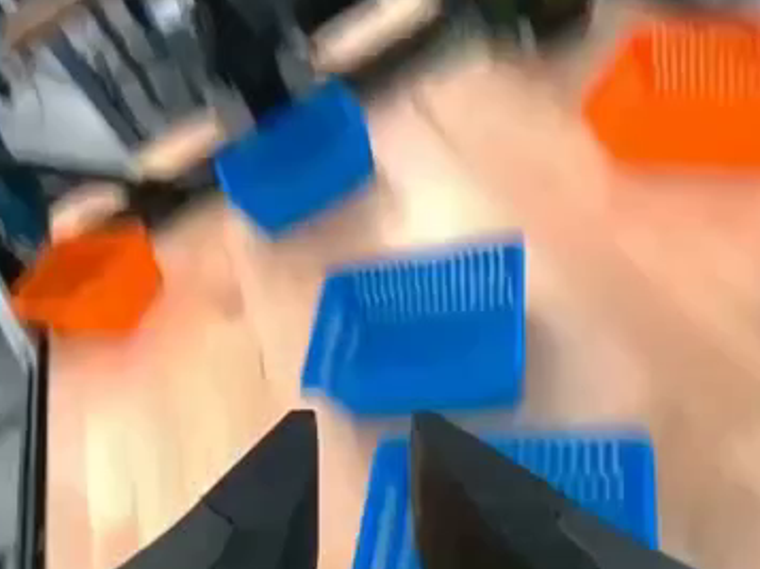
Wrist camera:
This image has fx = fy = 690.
the blue basket at pixel (420, 327) ahead of fingertips along the approach axis: 40 cm
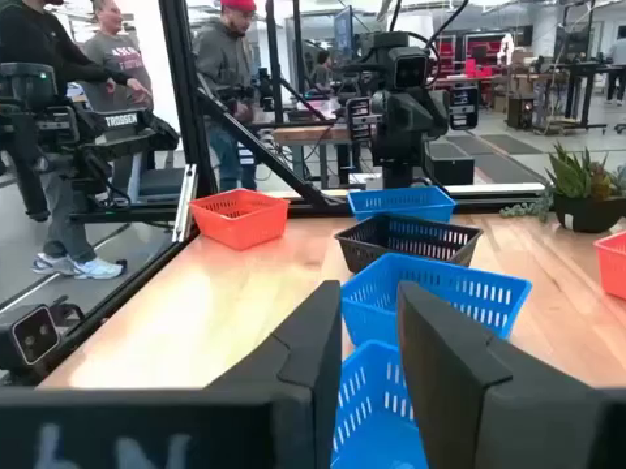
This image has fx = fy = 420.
the blue basket at pixel (377, 442) ahead of fingertips along the approach axis: 13 cm
